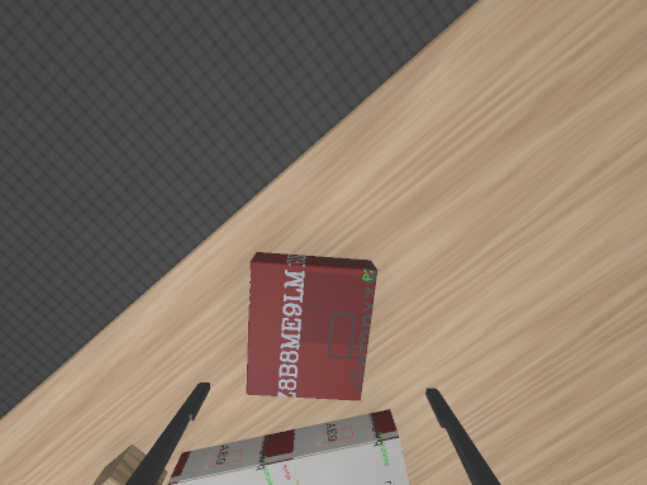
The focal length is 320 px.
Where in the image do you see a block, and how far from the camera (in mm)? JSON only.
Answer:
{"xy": [115, 480], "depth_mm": 263}

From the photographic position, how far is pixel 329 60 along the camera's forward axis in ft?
3.02

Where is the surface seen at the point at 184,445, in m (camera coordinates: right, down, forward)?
(-0.135, 0.196, 0.298)

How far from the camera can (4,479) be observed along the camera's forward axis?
299mm

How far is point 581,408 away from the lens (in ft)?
1.00

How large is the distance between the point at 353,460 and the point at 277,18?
1.02 metres

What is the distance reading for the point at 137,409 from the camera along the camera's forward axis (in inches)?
11.36

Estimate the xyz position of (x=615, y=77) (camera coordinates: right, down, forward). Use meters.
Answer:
(0.215, -0.121, 0.245)

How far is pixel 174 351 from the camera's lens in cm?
27.8

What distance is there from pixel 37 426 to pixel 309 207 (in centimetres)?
32.7

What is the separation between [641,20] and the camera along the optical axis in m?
0.24

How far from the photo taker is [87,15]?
87.2cm

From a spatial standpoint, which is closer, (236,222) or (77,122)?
(236,222)

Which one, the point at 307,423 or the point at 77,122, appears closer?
the point at 307,423

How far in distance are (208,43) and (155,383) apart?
0.93 m

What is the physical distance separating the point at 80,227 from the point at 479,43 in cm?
115.5

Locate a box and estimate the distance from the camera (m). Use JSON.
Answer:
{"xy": [309, 326], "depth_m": 0.245}

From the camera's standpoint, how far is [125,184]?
966 millimetres

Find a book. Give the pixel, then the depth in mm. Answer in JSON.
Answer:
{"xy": [301, 471], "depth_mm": 270}
